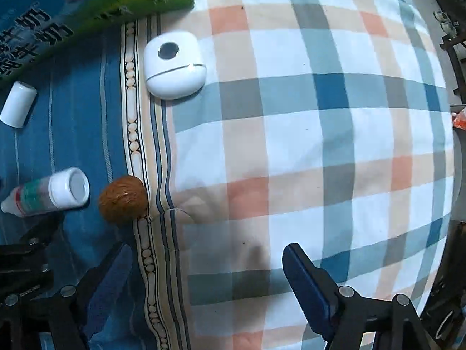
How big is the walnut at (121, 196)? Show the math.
Actual span: about 3.3 cm
Edges: (115, 179), (131, 221)
Apparent span = sqrt((131 - 115)^2 + (221 - 179)^2) = 45 px
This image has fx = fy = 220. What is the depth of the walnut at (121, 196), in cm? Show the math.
Depth = focal length * actual span / apparent span = 220 * 3.3 / 45 = 16.1 cm
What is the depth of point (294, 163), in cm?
15.5
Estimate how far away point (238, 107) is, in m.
0.15
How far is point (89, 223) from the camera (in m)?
0.18
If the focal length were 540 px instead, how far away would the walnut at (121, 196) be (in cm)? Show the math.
Depth = focal length * actual span / apparent span = 540 * 3.3 / 45 = 39.6 cm
